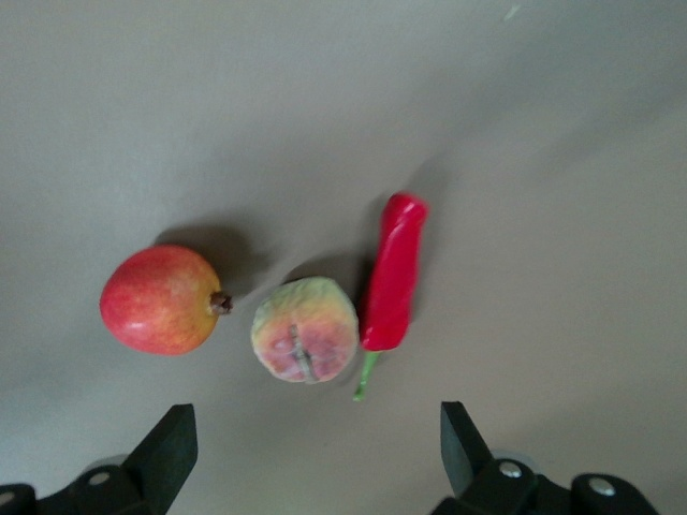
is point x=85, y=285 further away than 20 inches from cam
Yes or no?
No.
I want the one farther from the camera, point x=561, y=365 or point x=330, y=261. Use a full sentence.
Of point x=561, y=365 and point x=330, y=261, the camera is farther from point x=561, y=365.
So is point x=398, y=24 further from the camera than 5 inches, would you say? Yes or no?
Yes.
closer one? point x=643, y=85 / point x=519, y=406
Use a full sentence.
Out of point x=643, y=85 and point x=519, y=406, closest to the camera is point x=643, y=85.
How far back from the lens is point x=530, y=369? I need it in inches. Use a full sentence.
From where the picture was taken, point x=530, y=369 is about 14.5 inches away.
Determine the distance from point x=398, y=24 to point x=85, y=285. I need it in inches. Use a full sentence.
Going straight from point x=398, y=24 to point x=85, y=285 covers 11.7 inches.
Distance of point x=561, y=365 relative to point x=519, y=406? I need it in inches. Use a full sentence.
From point x=519, y=406 to point x=561, y=365 it is 2.2 inches.
